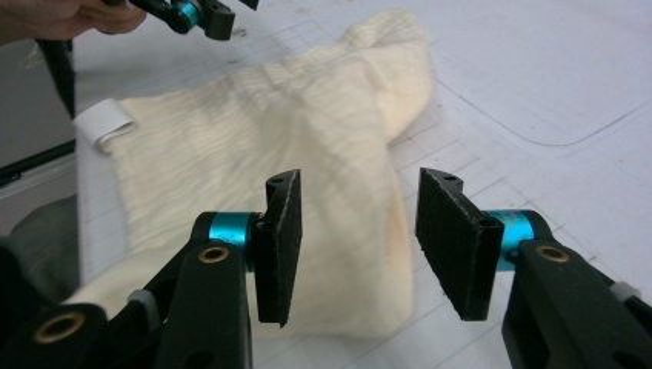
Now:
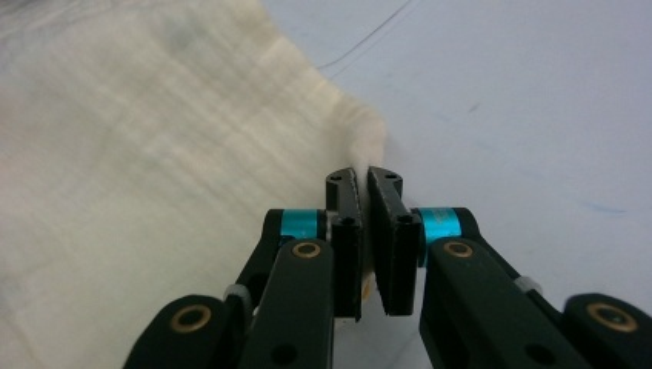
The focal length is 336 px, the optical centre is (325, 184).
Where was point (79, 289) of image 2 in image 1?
[394, 252]
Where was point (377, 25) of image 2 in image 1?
[604, 124]
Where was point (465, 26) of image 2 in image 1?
out of view
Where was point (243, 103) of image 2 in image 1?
[500, 159]
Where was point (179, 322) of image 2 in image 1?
on the gripper
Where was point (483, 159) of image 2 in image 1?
out of view
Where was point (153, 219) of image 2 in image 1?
hidden
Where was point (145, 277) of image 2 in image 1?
hidden
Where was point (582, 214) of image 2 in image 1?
out of view
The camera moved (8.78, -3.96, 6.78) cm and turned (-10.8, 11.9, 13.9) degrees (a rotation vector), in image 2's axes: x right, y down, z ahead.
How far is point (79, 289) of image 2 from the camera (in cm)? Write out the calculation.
Same point in image 1: (394, 252)
Lens distortion: small
Without the rotation = (394, 252) rotated by (10.8, -11.9, -13.9) degrees = (329, 178)
Disparity in x = 329 − 79 = 250 px
Pixels from centre = 329 − 325 = 4 px
Depth = (focal length × move right − pixels from centre × move ahead) / disparity = (336 × 8.78 − 4 × 6.78) / 250 = (2950.08 − 27.12) / 250 = 2922.96 / 250 = 11.7 cm
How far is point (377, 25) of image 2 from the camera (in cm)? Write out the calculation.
Same point in image 1: (604, 124)
Lens distortion: small
Without the rotation = (604, 124) rotated by (10.8, -11.9, -13.9) degrees = (489, 14)
Disparity in x = 489 − 377 = 112 px
Pixels from centre = 489 − 325 = 164 px
Depth = (focal length × move right − pixels from centre × move ahead) / disparity = (336 × 8.78 − 164 × 6.78) / 112 = (2950.08 − 1111.92) / 112 = 1838.16 / 112 = 16.4 cm
